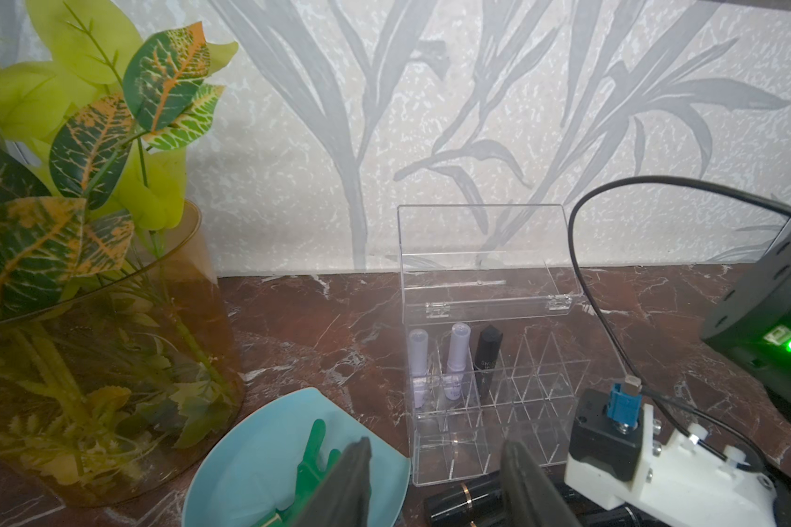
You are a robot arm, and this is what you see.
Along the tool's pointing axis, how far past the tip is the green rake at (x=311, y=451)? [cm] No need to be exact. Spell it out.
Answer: eleven centimetres
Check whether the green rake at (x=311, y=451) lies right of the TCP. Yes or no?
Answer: no
